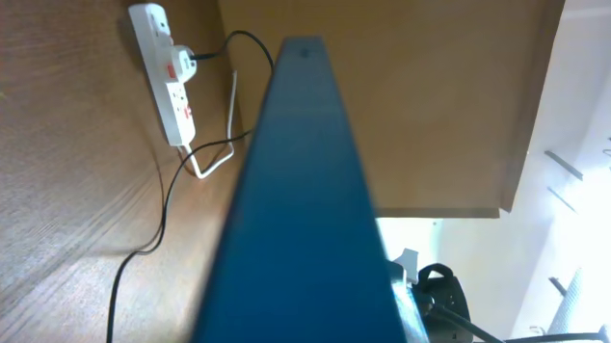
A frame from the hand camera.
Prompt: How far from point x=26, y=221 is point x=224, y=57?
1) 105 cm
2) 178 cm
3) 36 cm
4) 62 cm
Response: 4

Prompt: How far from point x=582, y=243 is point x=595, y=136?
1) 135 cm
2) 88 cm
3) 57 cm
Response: 2

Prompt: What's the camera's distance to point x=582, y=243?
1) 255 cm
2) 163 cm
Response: 1

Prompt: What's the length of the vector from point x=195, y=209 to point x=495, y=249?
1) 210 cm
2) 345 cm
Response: 2

